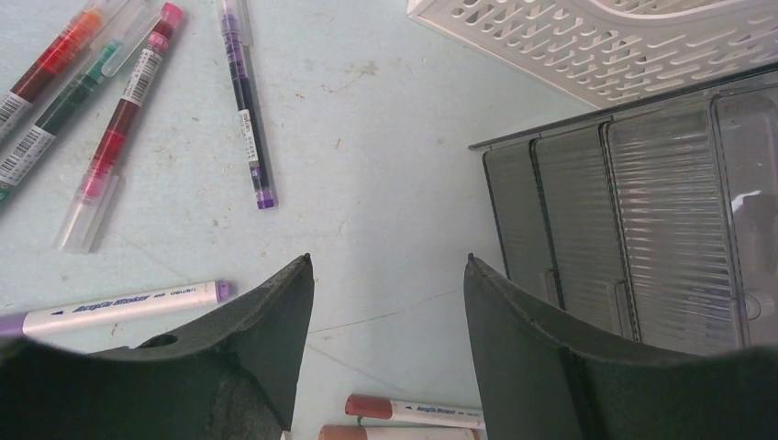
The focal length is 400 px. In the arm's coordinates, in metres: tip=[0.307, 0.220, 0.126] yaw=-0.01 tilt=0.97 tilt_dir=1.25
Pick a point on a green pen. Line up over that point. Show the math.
Green pen: at (127, 29)
Going straight down, the gripper lands at: (316, 248)
Gap right in the image ≈ -0.102 m
Gap up in the image ≈ 0.117 m
Image right, in the arm's axes = (cos(yaw), sin(yaw)) = (cos(-0.01), sin(-0.01)) = (1.000, -0.010)
Image up, in the arm's axes = (-sin(yaw), cos(yaw)) = (0.010, 1.000)
Move = gap right * image right + gap up * image up = -0.102 * (1.000, -0.010) + 0.117 * (0.010, 1.000) = (-0.101, 0.118) m
Goal = tip + move = (0.307, 0.220) + (-0.101, 0.118) = (0.206, 0.338) m
Distance to move = sqrt((-0.101)^2 + 0.118^2) = 0.155 m
Lined up before moving (within 0.02 m)? 0.155 >= 0.02, so no
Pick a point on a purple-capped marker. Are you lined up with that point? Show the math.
Purple-capped marker: at (136, 306)
Going straight down, the gripper lands at: (316, 248)
Gap right in the image ≈ -0.098 m
Gap up in the image ≈ -0.029 m
Image right, in the arm's axes = (cos(yaw), sin(yaw)) = (cos(-0.01), sin(-0.01)) = (1.000, -0.010)
Image up, in the arm's axes = (-sin(yaw), cos(yaw)) = (0.010, 1.000)
Move = gap right * image right + gap up * image up = -0.098 * (1.000, -0.010) + (-0.029) * (0.010, 1.000) = (-0.098, -0.028) m
Goal = tip + move = (0.307, 0.220) + (-0.098, -0.028) = (0.209, 0.192) m
Distance to move = sqrt((-0.098)^2 + (-0.028)^2) = 0.102 m
Lined up (within 0.02 m)? 0.102 >= 0.02, so no
